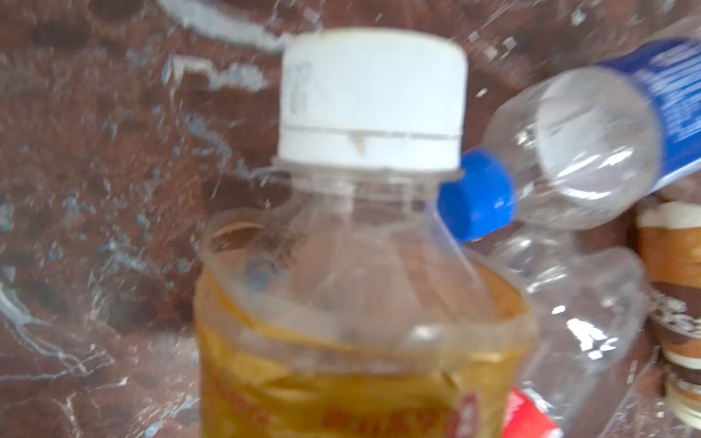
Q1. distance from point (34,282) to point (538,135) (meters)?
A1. 0.191 meters

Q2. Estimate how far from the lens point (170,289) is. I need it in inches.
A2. 5.5 inches

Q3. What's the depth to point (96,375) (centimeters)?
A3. 13.5 centimeters

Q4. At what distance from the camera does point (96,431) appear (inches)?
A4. 5.4 inches

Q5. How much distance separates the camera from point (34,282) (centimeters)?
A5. 12.5 centimeters

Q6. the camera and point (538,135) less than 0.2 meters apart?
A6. yes

